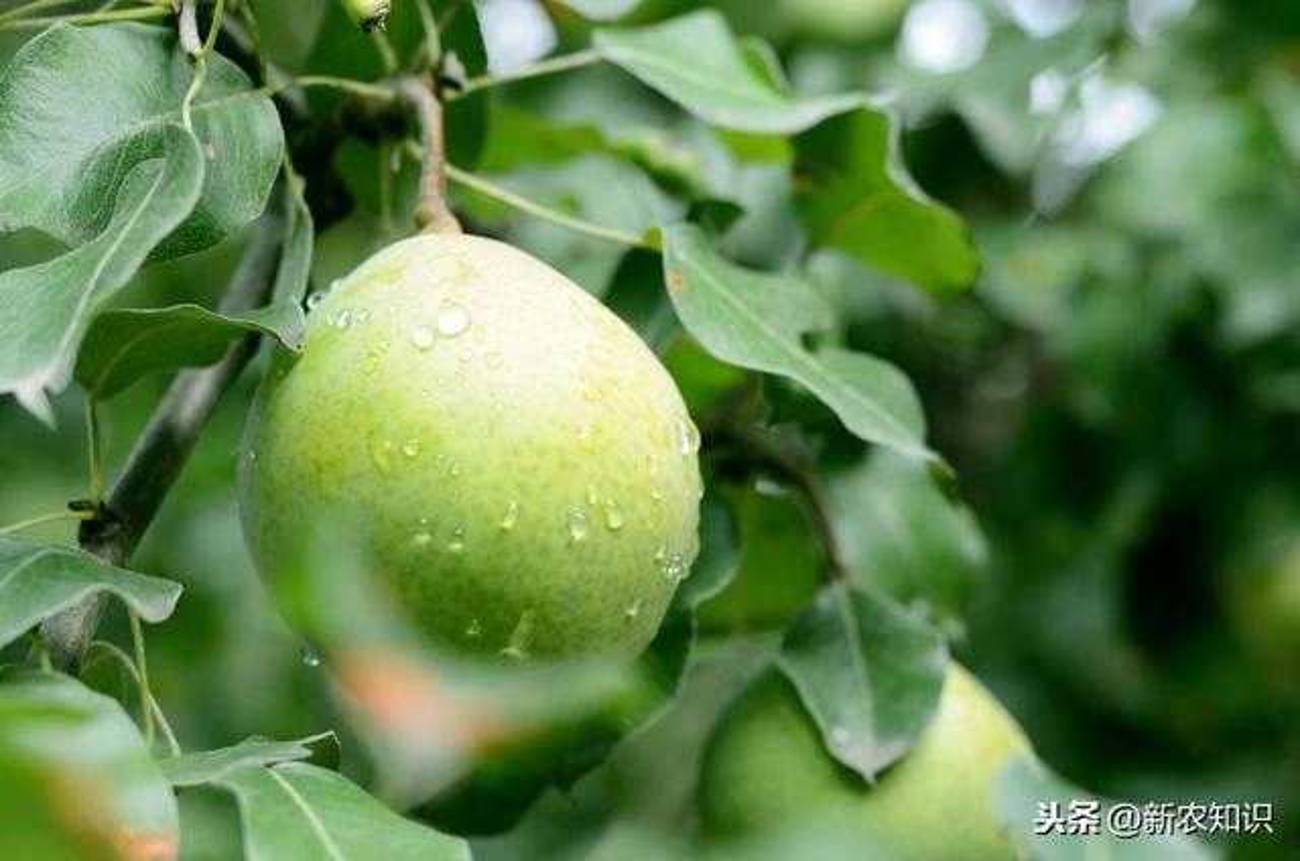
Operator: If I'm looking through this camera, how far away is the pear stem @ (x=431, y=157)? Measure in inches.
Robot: 19.6 in.
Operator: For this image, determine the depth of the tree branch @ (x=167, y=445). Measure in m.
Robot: 0.492 m.
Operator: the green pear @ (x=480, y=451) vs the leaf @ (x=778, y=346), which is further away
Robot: The leaf.
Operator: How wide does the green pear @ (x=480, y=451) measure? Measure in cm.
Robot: 7.5 cm.
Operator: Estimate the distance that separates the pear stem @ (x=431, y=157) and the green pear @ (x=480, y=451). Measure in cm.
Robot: 8.2 cm.
